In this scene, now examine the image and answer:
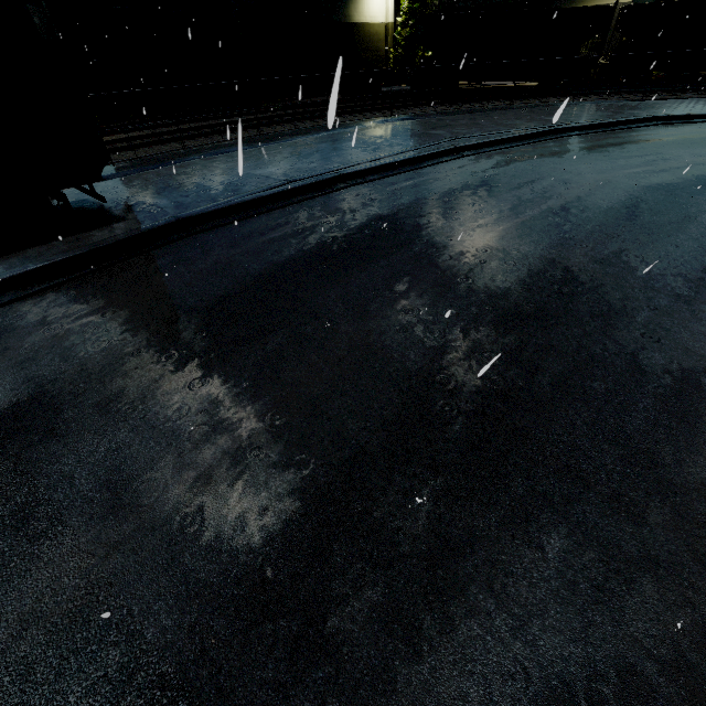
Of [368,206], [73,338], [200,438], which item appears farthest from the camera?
[368,206]

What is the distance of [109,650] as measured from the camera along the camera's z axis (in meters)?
2.37

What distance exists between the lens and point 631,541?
275 cm

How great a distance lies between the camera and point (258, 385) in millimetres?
4219

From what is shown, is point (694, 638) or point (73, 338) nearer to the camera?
point (694, 638)

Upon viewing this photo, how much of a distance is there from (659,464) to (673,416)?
2.42 ft

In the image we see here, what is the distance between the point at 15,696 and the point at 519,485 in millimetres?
3825

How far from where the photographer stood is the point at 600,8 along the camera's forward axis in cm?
2270

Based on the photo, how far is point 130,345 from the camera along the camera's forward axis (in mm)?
4918

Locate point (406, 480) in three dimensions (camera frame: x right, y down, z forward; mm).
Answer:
(487, 1160, 3215)

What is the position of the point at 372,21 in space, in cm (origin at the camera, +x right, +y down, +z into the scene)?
(195, -3345, 3562)

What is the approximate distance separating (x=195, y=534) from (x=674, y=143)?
60.6 feet

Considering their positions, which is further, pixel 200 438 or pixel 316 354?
pixel 316 354

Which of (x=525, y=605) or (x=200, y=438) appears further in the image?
(x=200, y=438)

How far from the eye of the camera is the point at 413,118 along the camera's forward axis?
19.2 metres

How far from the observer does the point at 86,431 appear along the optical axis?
3793 mm

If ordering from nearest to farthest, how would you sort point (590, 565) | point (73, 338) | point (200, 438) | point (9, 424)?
point (590, 565) → point (200, 438) → point (9, 424) → point (73, 338)

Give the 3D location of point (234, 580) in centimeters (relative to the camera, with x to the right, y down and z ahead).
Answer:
(-89, 171, 265)

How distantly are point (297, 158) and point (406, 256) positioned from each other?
7.93 metres

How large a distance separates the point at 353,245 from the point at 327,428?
15.0 feet

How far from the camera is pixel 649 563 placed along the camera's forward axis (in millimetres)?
2631

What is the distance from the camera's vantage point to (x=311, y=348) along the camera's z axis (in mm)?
4719

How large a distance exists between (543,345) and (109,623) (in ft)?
16.6
